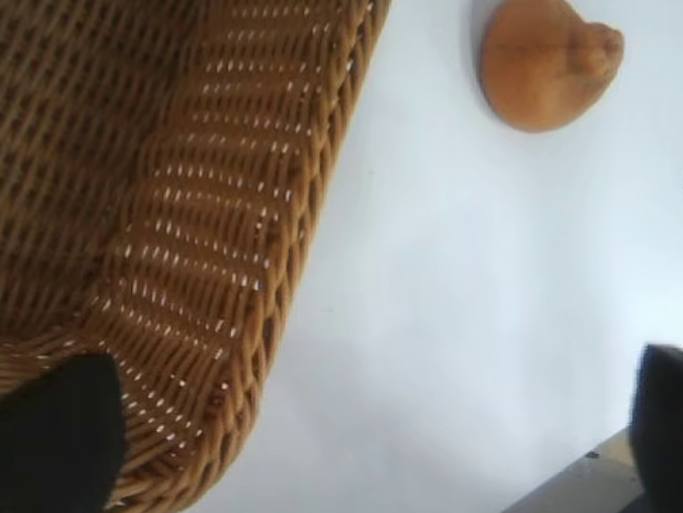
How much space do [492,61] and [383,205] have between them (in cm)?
11.3

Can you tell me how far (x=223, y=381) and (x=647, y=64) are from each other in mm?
467

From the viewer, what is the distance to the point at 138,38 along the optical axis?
0.28 m

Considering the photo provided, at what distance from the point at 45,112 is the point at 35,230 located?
0.137ft

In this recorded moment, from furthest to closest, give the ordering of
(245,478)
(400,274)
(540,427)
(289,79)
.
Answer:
(540,427), (400,274), (245,478), (289,79)

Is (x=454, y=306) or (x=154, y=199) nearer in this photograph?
(x=154, y=199)

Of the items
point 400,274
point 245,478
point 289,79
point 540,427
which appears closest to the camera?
point 289,79

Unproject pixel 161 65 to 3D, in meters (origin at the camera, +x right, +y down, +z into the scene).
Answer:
(-0.069, -0.074, 0.286)

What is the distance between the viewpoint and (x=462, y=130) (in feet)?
1.40

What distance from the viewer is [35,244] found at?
0.872ft

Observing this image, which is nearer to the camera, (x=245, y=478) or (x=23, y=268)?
(x=23, y=268)

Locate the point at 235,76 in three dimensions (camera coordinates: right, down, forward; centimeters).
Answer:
(-4.0, -6.8, 27.8)

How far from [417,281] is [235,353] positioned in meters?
0.20

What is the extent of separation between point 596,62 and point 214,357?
0.935 feet

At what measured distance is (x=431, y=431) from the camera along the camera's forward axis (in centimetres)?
43.7

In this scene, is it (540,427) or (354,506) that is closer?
(354,506)

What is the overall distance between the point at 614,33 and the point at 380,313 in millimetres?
207

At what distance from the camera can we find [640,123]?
1.851 ft

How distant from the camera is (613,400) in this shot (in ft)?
1.93

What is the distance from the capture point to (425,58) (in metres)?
0.40

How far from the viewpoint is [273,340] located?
0.774 ft

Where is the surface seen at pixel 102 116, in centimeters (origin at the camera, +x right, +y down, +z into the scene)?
(-8.8, -5.2, 27.5)

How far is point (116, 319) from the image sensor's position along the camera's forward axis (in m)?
0.27
